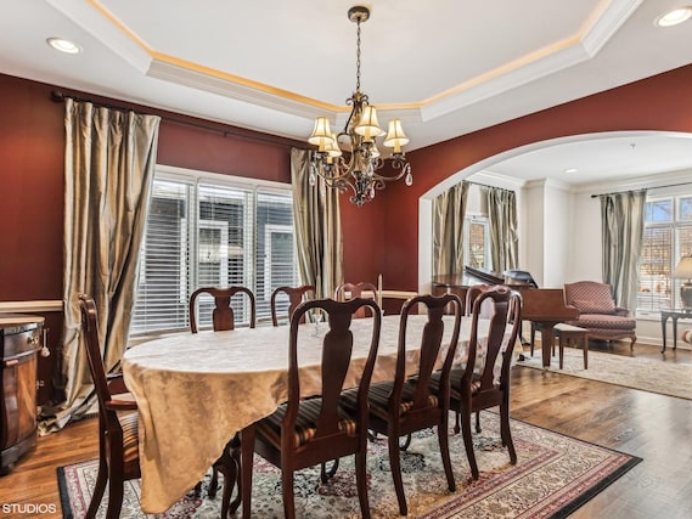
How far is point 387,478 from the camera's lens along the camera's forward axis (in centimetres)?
239

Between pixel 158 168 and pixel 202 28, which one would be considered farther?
pixel 158 168

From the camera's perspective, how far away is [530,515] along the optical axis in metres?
2.03

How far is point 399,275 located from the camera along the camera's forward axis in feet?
17.3

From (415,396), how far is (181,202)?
2.87 m

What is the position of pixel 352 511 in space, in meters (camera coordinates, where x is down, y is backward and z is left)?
(1.25, -2.06, -0.03)

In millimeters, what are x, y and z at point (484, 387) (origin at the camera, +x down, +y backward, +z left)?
(772, -2513, -839)

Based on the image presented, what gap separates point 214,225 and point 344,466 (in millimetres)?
2587

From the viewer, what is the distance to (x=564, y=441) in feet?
9.47

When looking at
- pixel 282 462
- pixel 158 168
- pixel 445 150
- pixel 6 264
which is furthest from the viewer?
pixel 445 150

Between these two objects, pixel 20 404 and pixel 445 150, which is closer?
pixel 20 404

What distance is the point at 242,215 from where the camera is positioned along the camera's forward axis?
4280 millimetres

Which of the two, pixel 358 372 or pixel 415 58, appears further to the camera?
pixel 415 58

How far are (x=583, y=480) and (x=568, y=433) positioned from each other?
2.42ft

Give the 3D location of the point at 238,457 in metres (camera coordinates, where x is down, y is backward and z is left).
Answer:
(0.95, -2.00, 0.52)

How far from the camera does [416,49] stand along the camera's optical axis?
296 centimetres

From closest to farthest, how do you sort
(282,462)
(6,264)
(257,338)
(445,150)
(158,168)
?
(282,462)
(257,338)
(6,264)
(158,168)
(445,150)

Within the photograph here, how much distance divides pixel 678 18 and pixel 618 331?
15.9ft

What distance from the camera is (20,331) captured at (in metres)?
2.56

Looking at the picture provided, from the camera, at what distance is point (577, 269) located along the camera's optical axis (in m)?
7.74

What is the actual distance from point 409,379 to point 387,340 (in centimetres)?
30

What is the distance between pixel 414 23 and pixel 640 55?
154 centimetres

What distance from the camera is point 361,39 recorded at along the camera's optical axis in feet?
9.27
